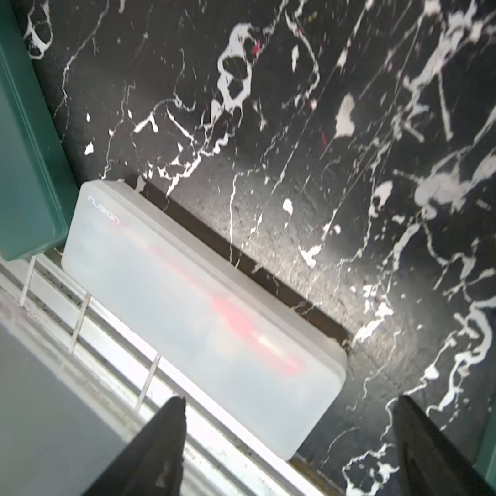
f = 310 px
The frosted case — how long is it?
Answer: about 190 millimetres
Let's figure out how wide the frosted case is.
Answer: about 72 millimetres
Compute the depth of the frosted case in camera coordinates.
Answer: about 173 millimetres
